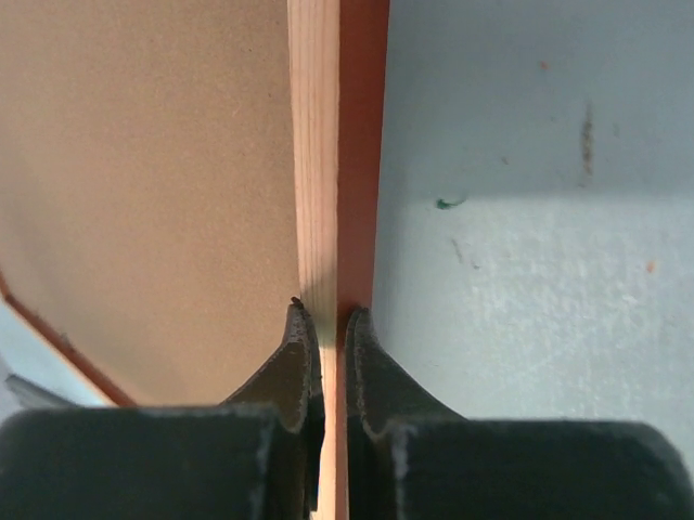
**Question:** What's the depth of the surface at column 432, row 109 in this frame?
A) 9.5 centimetres
B) 36.6 centimetres
C) 14.9 centimetres
D) 23.4 centimetres
**Answer:** C) 14.9 centimetres

**Question:** What's the depth of the surface at column 672, row 47 in this frame?
A) 11.0 centimetres
B) 19.2 centimetres
C) 6.4 centimetres
**Answer:** A) 11.0 centimetres

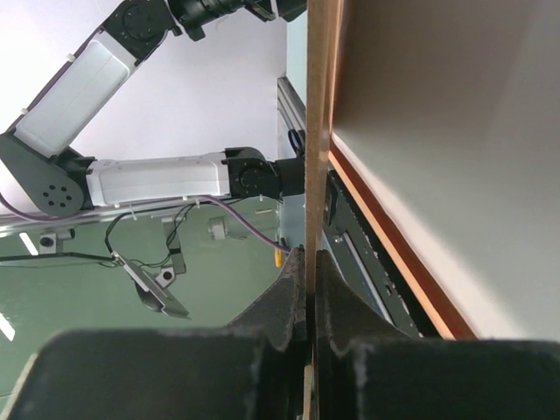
**Question:** What's the depth of the surface at column 464, row 144 in this frame?
A) 52.6 centimetres
B) 109.7 centimetres
C) 25.2 centimetres
**Answer:** C) 25.2 centimetres

**Question:** What's the depth of the surface at column 276, row 187 in this frame?
A) 60.1 centimetres
B) 129.8 centimetres
**Answer:** A) 60.1 centimetres

